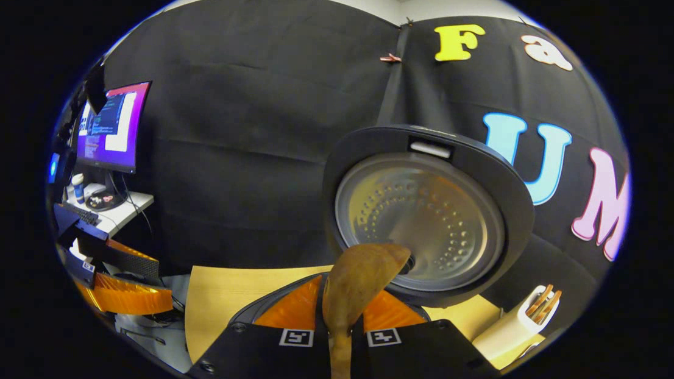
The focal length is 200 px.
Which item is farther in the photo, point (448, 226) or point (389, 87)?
point (389, 87)

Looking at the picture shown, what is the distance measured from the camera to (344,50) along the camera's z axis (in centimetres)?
79.2

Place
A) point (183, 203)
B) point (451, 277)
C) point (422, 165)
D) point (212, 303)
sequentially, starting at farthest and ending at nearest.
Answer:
point (183, 203) → point (212, 303) → point (451, 277) → point (422, 165)

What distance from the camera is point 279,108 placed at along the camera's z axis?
77.3 cm

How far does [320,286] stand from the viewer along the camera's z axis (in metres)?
0.110

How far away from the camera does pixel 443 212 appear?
172 mm

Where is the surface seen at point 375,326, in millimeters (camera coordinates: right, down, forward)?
(17, 71, 67)

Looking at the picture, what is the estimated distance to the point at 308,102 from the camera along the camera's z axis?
0.827 m

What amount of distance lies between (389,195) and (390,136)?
2.95 inches

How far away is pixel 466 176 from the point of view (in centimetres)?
13.5

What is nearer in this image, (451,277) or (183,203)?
(451,277)

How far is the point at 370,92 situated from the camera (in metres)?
0.954

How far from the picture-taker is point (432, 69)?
763 mm

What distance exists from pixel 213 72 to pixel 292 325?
3.058 feet

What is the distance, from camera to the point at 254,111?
28.47 inches

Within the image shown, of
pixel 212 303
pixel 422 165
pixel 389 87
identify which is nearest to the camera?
pixel 422 165

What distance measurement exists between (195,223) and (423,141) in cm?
97.4

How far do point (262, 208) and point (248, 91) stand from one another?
0.622m

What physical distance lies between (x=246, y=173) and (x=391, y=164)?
0.779 meters

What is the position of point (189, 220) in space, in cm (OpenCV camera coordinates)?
(-69.7, 16.2, 71.7)

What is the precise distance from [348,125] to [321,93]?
9.53 inches

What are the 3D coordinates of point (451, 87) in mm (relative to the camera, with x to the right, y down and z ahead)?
(542, -554, 686)

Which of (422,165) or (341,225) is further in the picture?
(341,225)
